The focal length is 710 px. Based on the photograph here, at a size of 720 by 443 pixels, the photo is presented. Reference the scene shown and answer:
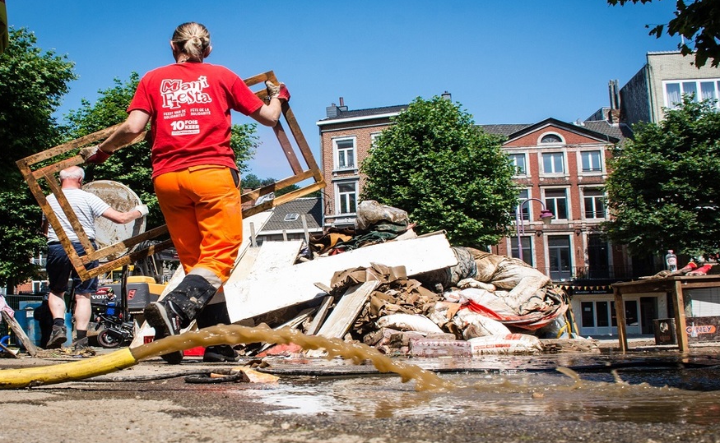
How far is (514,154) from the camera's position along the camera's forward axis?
48078 millimetres

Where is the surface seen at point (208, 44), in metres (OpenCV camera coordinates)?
(-0.99, -1.16, 4.68)

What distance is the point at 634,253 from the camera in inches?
1439

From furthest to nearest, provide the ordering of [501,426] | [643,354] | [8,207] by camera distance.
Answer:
[8,207], [643,354], [501,426]

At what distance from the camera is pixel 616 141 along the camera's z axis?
4756cm

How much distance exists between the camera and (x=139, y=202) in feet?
23.7

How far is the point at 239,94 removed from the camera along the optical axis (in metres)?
4.56

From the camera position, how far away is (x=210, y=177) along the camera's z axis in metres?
4.24

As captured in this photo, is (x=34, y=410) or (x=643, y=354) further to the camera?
(x=643, y=354)

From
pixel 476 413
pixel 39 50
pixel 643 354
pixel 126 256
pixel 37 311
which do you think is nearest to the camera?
pixel 476 413

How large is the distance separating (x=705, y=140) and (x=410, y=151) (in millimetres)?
14763

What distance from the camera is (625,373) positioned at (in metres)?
4.27

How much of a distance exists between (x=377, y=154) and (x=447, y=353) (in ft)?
109

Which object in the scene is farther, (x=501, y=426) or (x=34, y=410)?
(x=34, y=410)

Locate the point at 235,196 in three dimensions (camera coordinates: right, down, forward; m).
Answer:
(-0.76, -0.16, 4.37)

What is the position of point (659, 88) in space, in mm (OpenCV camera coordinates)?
(18692, -8321, 44300)

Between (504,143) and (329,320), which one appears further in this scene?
(504,143)

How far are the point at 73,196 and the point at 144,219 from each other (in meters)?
0.68

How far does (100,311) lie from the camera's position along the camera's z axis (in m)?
15.2

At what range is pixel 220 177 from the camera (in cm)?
429

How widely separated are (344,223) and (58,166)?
43.2 metres

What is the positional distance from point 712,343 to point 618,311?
5.83ft

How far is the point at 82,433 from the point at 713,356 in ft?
17.5
